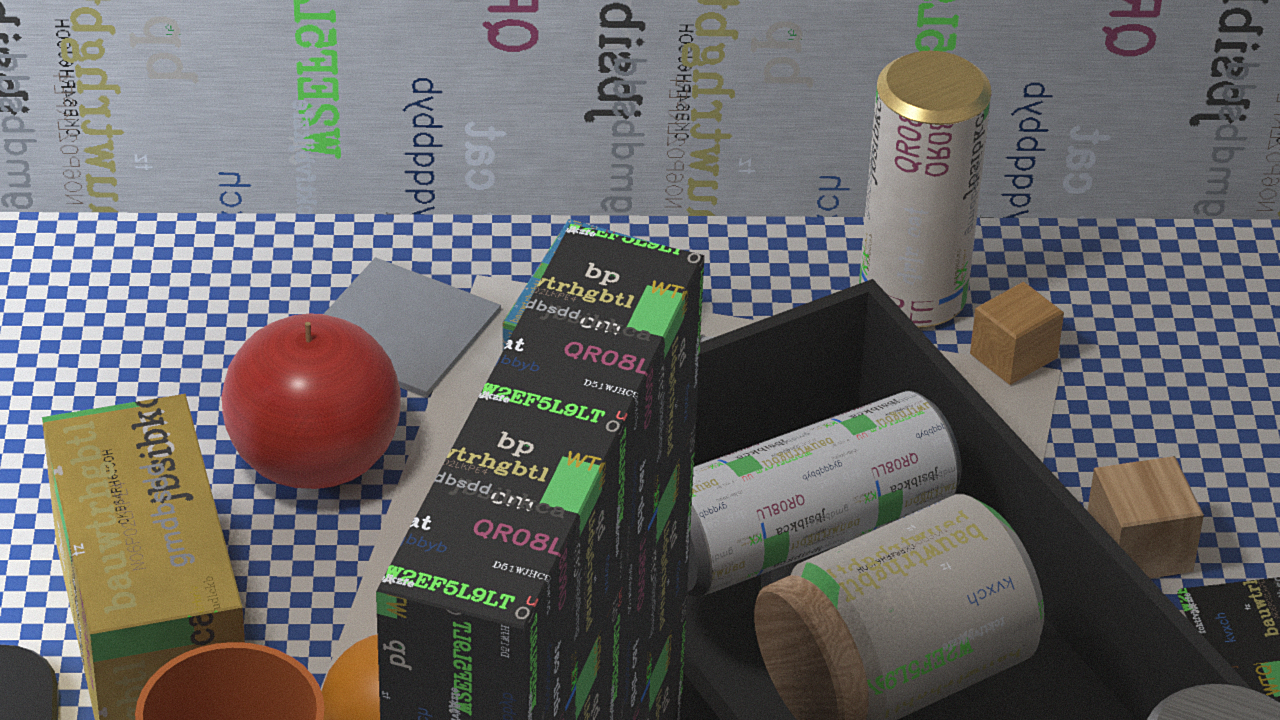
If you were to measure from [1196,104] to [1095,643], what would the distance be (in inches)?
21.95

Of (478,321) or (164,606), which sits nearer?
(164,606)

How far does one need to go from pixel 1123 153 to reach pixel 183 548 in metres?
0.751

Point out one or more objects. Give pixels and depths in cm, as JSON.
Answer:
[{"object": "can", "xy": [817, 489], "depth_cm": 155.6}, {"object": "box", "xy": [137, 544], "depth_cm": 153.0}]

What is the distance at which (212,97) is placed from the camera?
2040mm

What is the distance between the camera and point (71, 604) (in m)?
1.597

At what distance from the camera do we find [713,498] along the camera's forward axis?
1541 mm

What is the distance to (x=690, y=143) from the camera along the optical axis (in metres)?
2.071

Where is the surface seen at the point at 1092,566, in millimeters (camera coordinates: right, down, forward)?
(194, 89, 1564)

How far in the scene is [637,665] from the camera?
4.555 ft

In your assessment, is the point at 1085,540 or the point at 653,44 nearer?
the point at 1085,540

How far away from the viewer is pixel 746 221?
1.818 meters

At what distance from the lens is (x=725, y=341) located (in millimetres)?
1640

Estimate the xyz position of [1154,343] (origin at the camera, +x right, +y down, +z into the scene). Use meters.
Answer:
(0.248, -0.008, 1.759)

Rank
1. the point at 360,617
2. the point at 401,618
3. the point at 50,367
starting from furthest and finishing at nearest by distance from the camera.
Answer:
the point at 50,367
the point at 360,617
the point at 401,618

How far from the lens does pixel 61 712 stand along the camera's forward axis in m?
1.566

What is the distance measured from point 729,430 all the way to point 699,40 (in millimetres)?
402

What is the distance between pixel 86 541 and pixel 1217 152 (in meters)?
0.812
